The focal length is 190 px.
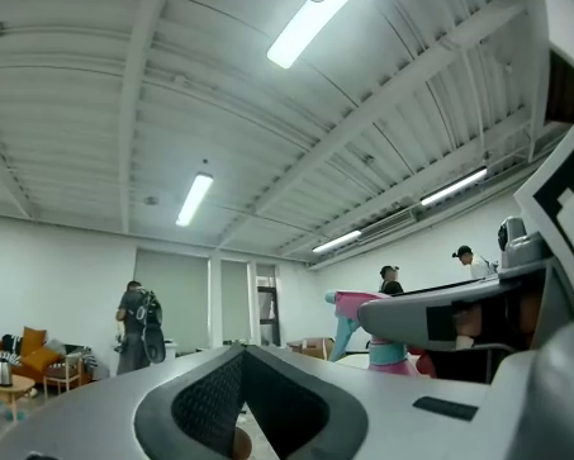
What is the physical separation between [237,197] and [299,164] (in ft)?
3.429

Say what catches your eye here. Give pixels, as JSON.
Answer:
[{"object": "bottle", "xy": [388, 354]}]

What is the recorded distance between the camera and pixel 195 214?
3003 millimetres

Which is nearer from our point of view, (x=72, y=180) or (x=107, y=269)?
(x=72, y=180)

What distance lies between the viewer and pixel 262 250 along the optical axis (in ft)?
15.183

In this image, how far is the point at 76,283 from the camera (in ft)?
6.179

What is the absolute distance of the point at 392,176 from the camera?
9.365 ft

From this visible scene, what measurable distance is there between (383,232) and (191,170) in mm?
3772

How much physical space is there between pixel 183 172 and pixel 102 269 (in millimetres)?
2342

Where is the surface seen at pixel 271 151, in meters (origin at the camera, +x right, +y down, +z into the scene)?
(-0.152, -0.907, 2.146)

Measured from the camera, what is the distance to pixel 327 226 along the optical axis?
4010mm

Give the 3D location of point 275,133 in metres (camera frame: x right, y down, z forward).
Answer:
(-0.091, -1.014, 1.931)

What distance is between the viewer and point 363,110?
1737mm

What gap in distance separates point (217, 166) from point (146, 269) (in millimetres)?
2457

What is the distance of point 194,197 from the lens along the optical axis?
2047 mm

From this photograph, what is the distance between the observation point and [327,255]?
5.381m

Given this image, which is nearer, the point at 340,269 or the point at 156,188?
the point at 156,188

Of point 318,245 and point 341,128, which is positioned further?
point 318,245
